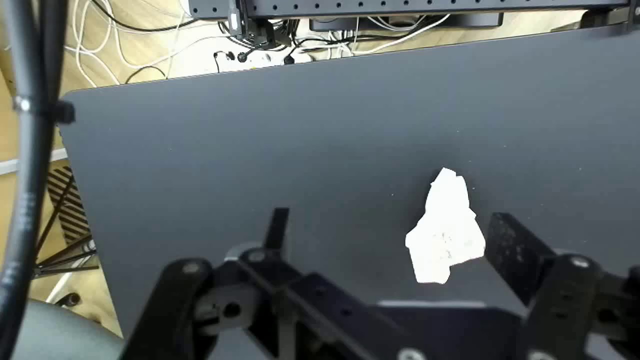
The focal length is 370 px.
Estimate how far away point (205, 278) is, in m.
0.10
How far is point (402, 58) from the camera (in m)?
0.52
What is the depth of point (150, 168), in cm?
64.6
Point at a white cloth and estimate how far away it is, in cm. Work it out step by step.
Pixel: (445, 239)
Endpoints: (405, 238), (475, 215)
Apparent span = sqrt((475 - 405)^2 + (238 - 215)^2) = 74 px
True span: about 11.2 cm
Depth = focal length * true span / apparent span = 370 * 11.2 / 74 = 56.0 cm
